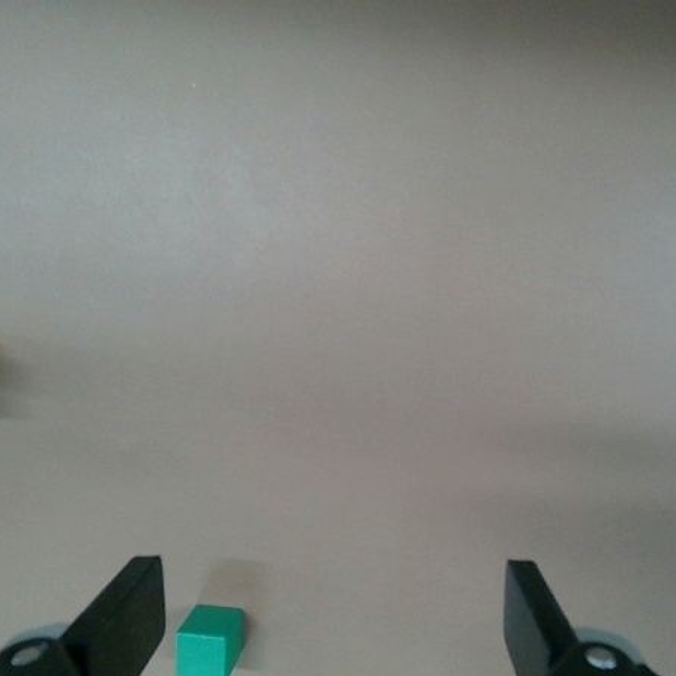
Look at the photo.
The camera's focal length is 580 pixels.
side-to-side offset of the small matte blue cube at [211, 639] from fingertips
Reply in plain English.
Measured left/right from the fingertips, the small matte blue cube at [211, 639] sits 14 centimeters left.
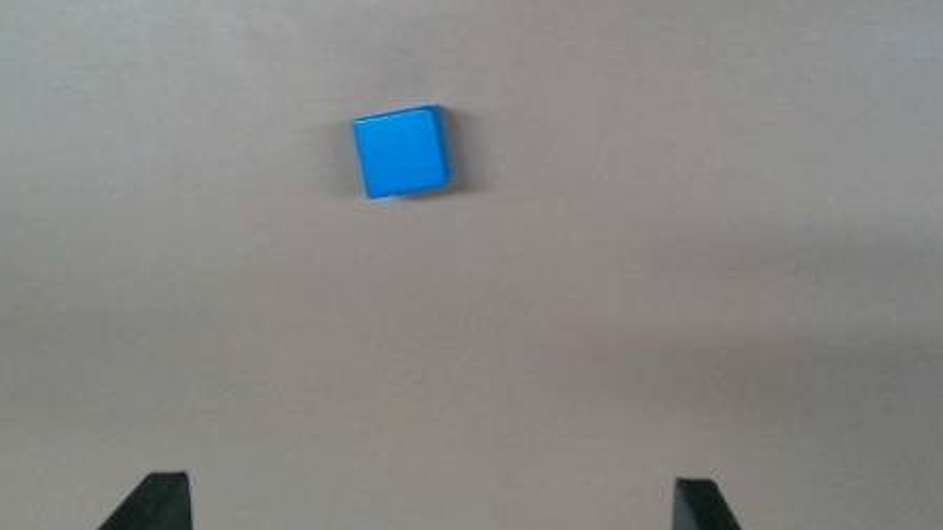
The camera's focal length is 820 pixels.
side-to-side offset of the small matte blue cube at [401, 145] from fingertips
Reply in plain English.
Measured left/right from the fingertips, the small matte blue cube at [401, 145] sits 4 centimeters left.
